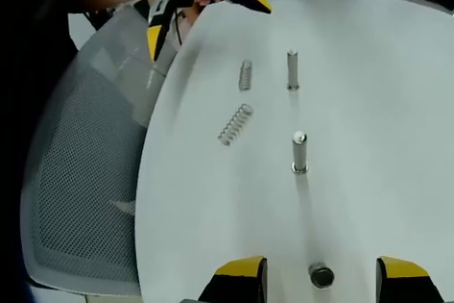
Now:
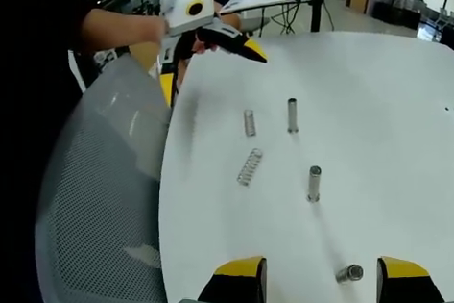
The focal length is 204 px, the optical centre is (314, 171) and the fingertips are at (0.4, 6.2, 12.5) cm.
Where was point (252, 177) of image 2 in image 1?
[235, 136]
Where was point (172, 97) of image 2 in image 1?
[157, 49]
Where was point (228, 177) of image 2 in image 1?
[210, 134]
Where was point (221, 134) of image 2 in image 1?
[214, 85]
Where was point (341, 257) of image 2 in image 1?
[325, 240]
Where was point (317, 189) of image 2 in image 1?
[304, 160]
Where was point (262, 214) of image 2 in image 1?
[239, 180]
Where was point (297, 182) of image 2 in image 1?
[285, 147]
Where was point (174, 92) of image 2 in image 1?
[165, 44]
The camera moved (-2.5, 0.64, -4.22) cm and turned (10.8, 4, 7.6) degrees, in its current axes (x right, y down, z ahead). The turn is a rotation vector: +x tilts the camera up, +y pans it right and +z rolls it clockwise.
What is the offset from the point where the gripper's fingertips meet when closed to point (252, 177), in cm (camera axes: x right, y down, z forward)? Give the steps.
Match in image 1: (235, 136)
Lens distortion: too large to triangulate
Depth: about 25.5 cm
Right of the camera: about -8.1 cm
Down from the camera: about 0.8 cm
From the fingertips = (right, down, depth) - fingertips = (-8.1, 0.8, 25.5) - (0.4, 6.2, 12.5) = (-8.5, -5.4, 13.0) cm
If I closed now, would that point be between the fingertips? no
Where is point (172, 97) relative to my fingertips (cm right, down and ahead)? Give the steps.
Match in image 1: (157, 49)
Lens distortion: too large to triangulate
Depth: about 20.1 cm
Right of the camera: about -18.2 cm
Down from the camera: about -9.4 cm
From the fingertips = (right, down, depth) - fingertips = (-18.2, -9.4, 20.1) - (0.4, 6.2, 12.5) = (-18.6, -15.6, 7.6) cm
If I closed now, would that point be between the fingertips? no
